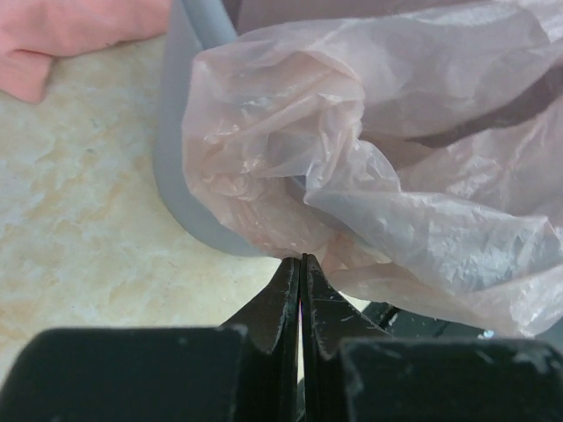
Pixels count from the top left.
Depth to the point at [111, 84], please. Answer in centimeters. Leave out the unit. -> 35.7
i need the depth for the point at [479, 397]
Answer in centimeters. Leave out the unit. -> 3.1
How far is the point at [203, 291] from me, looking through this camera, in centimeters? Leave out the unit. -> 35.8
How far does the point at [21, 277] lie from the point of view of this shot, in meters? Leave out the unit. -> 0.302
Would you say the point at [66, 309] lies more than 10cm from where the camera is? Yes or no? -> yes
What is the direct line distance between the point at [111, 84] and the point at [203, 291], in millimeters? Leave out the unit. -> 210
